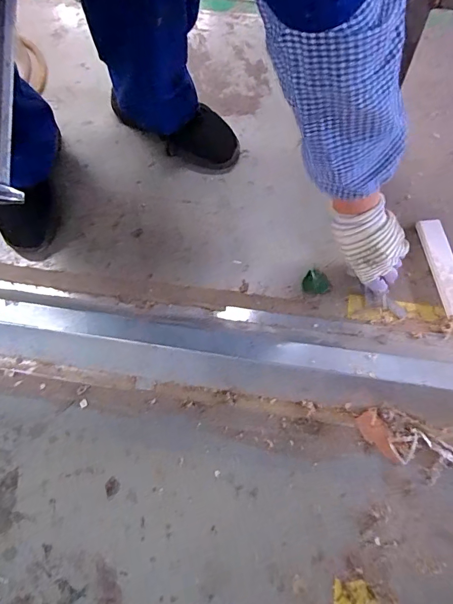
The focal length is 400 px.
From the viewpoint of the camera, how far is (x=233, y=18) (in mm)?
838

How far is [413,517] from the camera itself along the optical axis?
1.460 feet

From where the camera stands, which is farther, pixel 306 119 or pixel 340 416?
pixel 340 416

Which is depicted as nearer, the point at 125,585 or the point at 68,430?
the point at 125,585

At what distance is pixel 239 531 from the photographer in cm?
44.4

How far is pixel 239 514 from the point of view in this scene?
449 mm

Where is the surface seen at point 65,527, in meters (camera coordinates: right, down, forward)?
(-0.181, 0.254, 0.452)

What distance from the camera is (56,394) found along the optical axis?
51.6 cm

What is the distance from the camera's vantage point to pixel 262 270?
583mm

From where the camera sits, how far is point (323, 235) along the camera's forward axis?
59.9cm

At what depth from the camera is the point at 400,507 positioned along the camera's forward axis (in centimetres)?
45.0

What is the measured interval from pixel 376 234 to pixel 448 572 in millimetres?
377

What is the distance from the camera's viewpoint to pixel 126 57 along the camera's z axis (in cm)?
47.4

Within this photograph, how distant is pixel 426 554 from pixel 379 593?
0.217 ft

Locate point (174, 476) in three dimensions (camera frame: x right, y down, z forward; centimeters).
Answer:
(-6.1, 20.5, 47.1)

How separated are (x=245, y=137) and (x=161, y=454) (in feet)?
1.703

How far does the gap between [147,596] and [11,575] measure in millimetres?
151

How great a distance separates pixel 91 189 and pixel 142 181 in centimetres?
8.3

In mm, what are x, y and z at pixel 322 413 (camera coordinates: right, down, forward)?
(117, 136, 489)

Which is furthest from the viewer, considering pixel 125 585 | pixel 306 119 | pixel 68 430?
pixel 68 430

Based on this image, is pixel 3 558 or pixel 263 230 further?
pixel 263 230

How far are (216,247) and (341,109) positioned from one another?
0.310 metres

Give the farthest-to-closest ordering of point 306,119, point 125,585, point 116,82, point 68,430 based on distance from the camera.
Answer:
1. point 116,82
2. point 68,430
3. point 125,585
4. point 306,119
